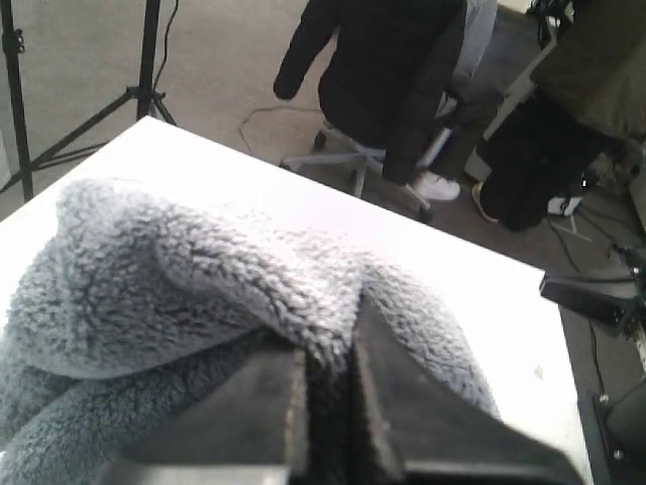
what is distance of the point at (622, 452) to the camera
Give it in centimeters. 54.6 centimeters
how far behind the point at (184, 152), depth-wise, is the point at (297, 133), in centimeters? 133.5 centimeters
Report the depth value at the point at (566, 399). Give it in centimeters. 59.0 centimeters
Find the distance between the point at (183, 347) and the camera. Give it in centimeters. 10.6 centimeters
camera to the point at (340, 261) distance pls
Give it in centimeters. 10.7 centimeters
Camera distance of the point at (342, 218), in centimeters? 72.2 centimeters
